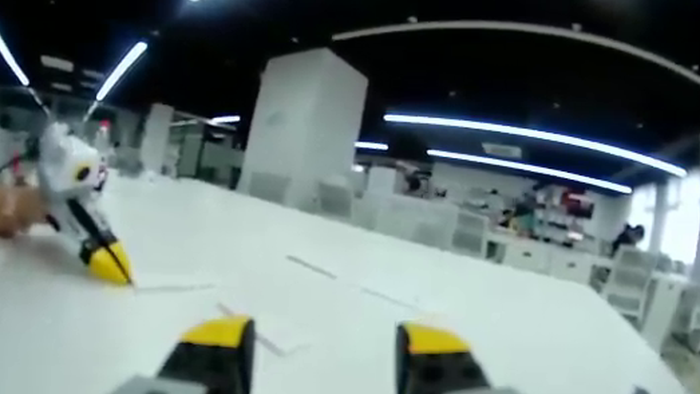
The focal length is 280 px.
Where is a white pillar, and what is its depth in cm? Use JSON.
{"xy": [305, 123], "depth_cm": 312.3}
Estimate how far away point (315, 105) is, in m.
3.160
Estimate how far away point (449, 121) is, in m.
4.136
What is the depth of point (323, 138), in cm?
330.8
